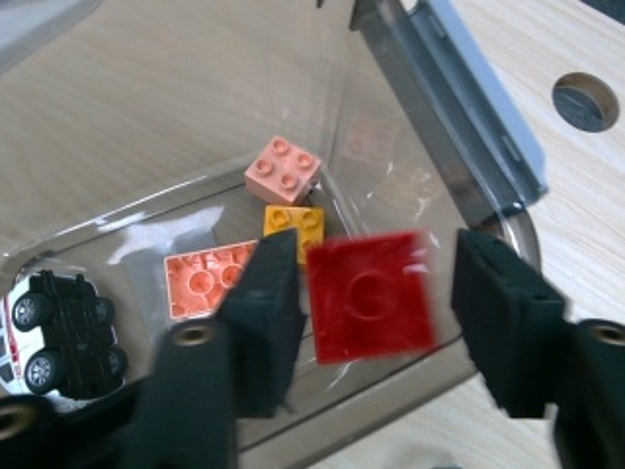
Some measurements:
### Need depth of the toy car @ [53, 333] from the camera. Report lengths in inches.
7.6 inches

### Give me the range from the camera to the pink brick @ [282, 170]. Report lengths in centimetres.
24.0 centimetres

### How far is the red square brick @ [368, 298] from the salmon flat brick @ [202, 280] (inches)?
5.5 inches

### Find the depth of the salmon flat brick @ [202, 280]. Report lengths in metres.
0.217 metres

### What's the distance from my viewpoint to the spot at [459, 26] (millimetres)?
142 millimetres

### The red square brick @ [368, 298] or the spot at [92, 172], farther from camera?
the spot at [92, 172]

